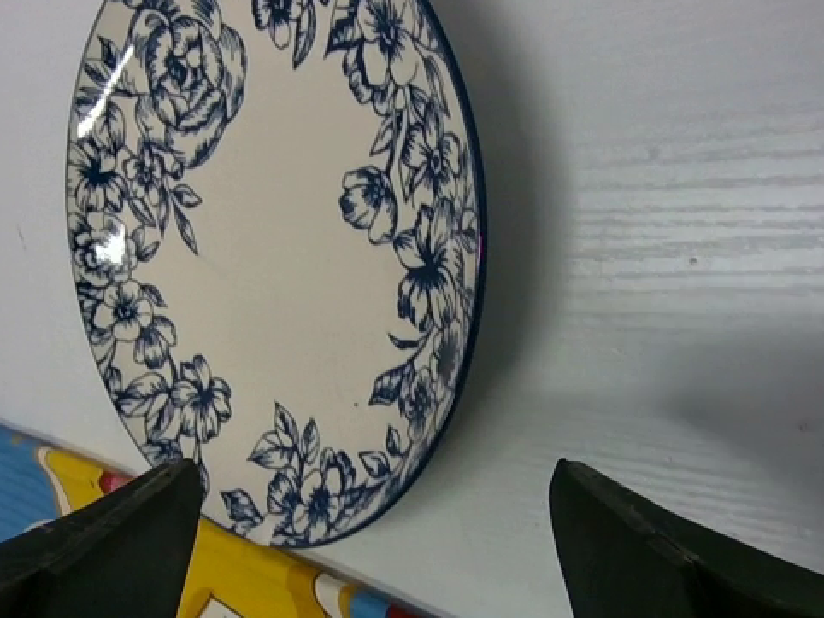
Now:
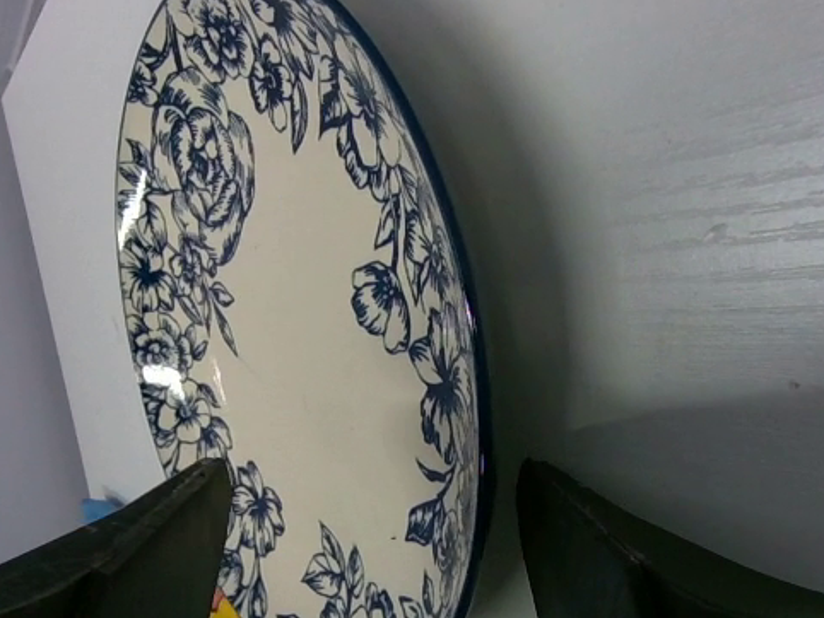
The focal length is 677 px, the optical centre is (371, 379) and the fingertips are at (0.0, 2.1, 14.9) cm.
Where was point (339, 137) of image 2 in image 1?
[346, 58]
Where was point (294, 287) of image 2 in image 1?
[276, 189]
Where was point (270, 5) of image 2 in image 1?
out of view
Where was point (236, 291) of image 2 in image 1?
[205, 192]
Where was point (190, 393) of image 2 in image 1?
[131, 293]
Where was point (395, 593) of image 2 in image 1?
[354, 450]
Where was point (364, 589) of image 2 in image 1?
[319, 455]
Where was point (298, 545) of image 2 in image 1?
[246, 428]
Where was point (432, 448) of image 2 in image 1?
[406, 321]
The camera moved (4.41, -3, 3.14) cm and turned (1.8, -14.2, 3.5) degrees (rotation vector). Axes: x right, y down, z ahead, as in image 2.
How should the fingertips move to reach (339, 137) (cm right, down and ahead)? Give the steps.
Same point in image 1: (346, 58)
Lens distortion: small
Without the rotation = (346, 58) rotated by (-1.8, 14.2, -3.5) degrees = (496, 75)
Shift in x = 496 − 339 = 157 px
Pixels from centre = 496 − 371 = 125 px
Depth = (focal length × move right − pixels from centre × move ahead) ÷ shift = (677 × 4.41 − 125 × 3.14) ÷ 157 = (2985.57 − 392.5) ÷ 157 = 2593.07 ÷ 157 = 16.5 cm
Right of the camera = (x − centre x) × depth ÷ focal length = (339 − 371) × 16.5 ÷ 677 = -0.8 cm
Down from the camera = (y − centre y) × depth ÷ focal length = (137 − 379) × 16.5 ÷ 677 = -5.9 cm
From the fingertips = (right, down, depth) − fingertips = (-0.8, -5.9, 16.5) − (0.0, 2.1, 14.9) = (-0.8, -8.0, 1.6) cm
If I closed now, would that point be between the fingertips? no
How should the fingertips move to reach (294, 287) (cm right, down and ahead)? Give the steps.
Same point in image 1: (276, 189)
Lens distortion: small
Without the rotation = (276, 189) rotated by (-1.8, 14.2, -3.5) degrees = (434, 214)
Shift in x = 434 − 294 = 140 px
Pixels from centre = 434 − 371 = 63 px
Depth = (focal length × move right − pixels from centre × move ahead) ÷ shift = (677 × 4.41 − 63 × 3.14) ÷ 140 = (2985.57 − 197.82) ÷ 140 = 2787.75 ÷ 140 = 19.9 cm
Right of the camera = (x − centre x) × depth ÷ focal length = (294 − 371) × 19.9 ÷ 677 = -2.3 cm
Down from the camera = (y − centre y) × depth ÷ focal length = (287 − 379) × 19.9 ÷ 677 = -2.7 cm
From the fingertips = (right, down, depth) − fingertips = (-2.3, -2.7, 19.9) − (0.0, 2.1, 14.9) = (-2.3, -4.8, 5.0) cm
If I closed now, would that point be between the fingertips? no
